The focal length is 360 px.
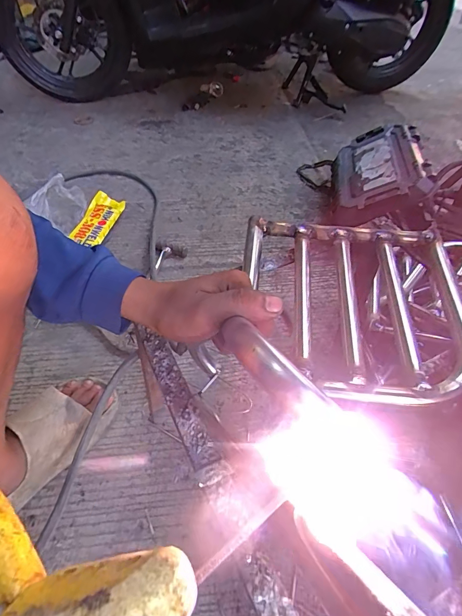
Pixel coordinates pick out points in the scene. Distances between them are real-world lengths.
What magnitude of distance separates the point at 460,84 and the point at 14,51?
2.00 metres

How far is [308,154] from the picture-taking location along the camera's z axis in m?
1.25

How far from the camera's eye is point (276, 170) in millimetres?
1191

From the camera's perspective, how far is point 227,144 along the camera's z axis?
1.32 metres

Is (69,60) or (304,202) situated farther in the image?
(69,60)

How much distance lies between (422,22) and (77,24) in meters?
1.34

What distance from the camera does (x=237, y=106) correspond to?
1.58 meters

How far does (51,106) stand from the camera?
1.52m

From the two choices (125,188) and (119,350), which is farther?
(125,188)

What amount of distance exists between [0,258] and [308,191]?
99.8 cm

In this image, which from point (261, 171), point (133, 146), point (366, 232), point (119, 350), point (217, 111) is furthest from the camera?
point (217, 111)

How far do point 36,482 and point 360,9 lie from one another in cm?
167.4

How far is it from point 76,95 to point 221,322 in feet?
5.46

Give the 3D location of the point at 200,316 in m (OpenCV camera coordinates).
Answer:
(-0.024, 0.007, 0.278)

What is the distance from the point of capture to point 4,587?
0.358ft

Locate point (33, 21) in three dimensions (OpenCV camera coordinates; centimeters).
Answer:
(-72.6, -105.3, 132.3)

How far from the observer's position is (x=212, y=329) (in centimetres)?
27.8

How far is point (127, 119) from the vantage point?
4.727ft

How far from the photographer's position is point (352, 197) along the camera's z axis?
858 millimetres

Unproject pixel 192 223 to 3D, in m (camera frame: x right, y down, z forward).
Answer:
(-0.107, -0.231, 0.993)

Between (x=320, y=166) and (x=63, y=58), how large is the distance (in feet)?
3.56

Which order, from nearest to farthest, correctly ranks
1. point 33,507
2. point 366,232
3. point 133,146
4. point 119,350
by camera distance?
point 366,232
point 33,507
point 119,350
point 133,146

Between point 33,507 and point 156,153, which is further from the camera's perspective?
point 156,153
